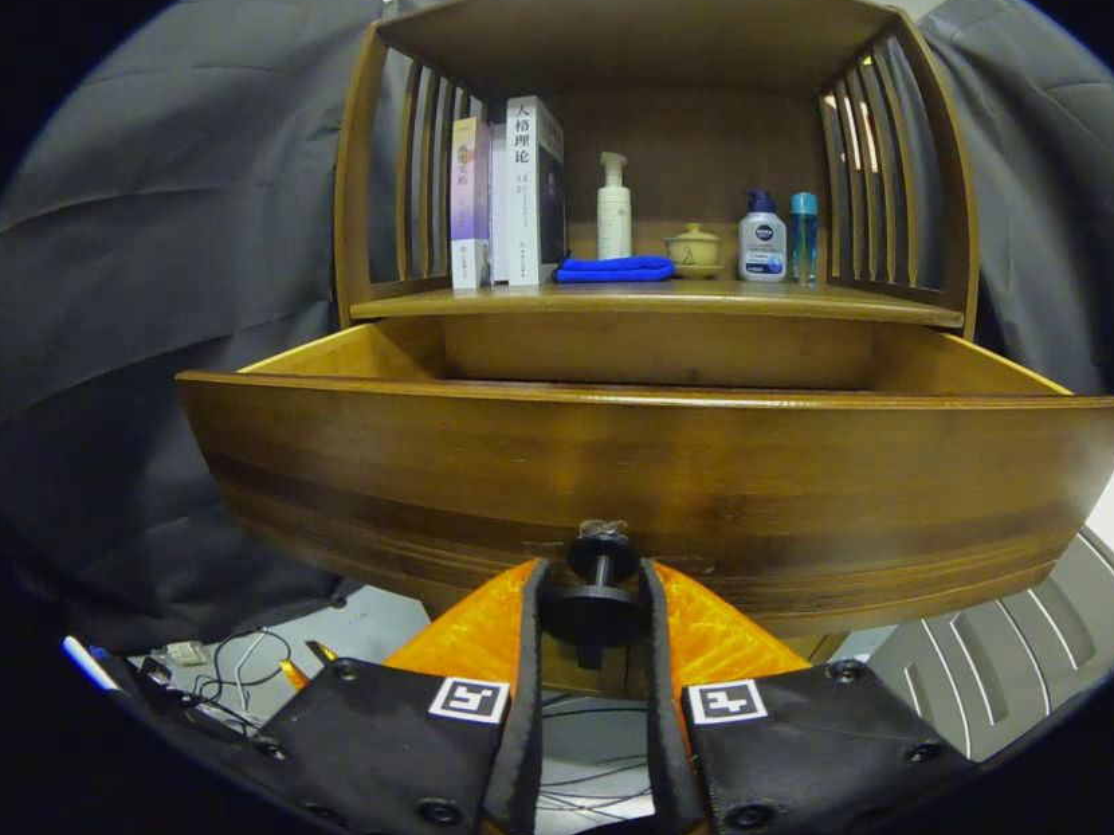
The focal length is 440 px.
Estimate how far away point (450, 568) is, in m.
0.170
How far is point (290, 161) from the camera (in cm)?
63.4
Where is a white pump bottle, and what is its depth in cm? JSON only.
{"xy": [614, 210], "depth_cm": 50.4}
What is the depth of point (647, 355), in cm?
43.9
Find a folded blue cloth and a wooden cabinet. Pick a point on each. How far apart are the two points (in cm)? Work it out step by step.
Folded blue cloth: pixel (614, 269), depth ≈ 47.9 cm
Wooden cabinet: pixel (663, 136), depth ≈ 54.6 cm
Difference across the image ≈ 29.1 cm
Depth difference = 54.6 − 47.9 = 6.7 cm
Total distance = √(difference across the image² + depth difference²) = √(29.1² + 6.7²) = 29.9 cm
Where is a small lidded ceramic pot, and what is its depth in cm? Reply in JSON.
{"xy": [694, 251], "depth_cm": 51.8}
